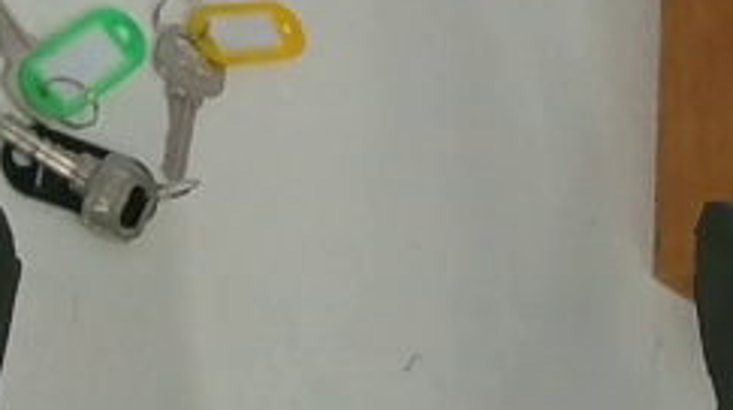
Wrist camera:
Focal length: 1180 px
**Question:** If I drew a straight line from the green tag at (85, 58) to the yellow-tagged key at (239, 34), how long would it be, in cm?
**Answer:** Around 6.1 cm.

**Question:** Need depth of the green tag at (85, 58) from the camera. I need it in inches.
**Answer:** That's 13.8 in.

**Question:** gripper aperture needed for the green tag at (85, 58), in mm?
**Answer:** Around 24 mm across.

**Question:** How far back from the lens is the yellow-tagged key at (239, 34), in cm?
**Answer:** About 39.6 cm.

